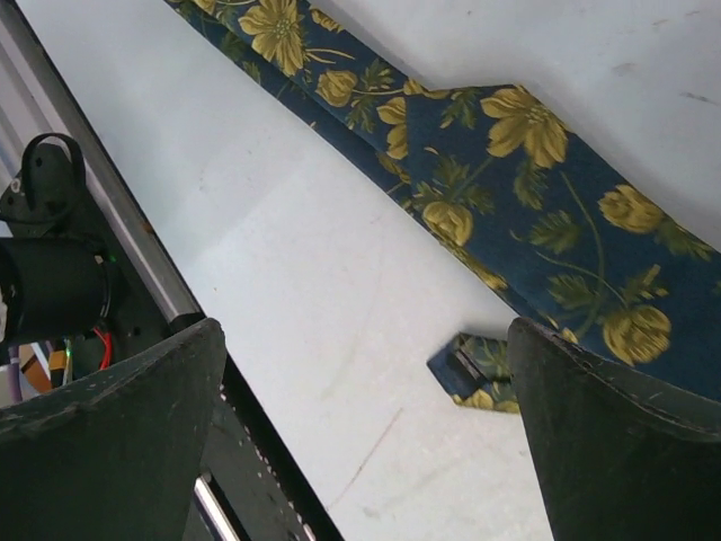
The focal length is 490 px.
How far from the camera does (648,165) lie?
200 mm

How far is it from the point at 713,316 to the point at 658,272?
0.024 m

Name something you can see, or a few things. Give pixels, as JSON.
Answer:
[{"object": "tie", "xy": [514, 192]}]

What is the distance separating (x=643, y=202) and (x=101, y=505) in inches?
8.05

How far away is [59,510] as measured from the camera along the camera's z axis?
7.2cm

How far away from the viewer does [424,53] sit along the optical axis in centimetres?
23.4

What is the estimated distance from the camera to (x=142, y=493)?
0.097 metres

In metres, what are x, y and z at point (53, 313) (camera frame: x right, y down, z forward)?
(-0.172, 0.024, 0.271)

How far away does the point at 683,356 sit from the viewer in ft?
0.590

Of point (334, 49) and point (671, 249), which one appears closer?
point (671, 249)

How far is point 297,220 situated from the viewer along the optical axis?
0.266m

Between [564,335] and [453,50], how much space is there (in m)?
0.141

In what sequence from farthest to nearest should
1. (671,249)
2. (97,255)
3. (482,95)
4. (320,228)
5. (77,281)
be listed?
(97,255)
(77,281)
(320,228)
(482,95)
(671,249)

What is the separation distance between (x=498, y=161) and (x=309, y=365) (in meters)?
0.145

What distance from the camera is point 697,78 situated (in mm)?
192

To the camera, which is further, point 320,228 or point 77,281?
point 77,281

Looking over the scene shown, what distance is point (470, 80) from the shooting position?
0.743ft

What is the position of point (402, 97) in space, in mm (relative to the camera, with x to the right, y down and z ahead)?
(20, -81, 227)
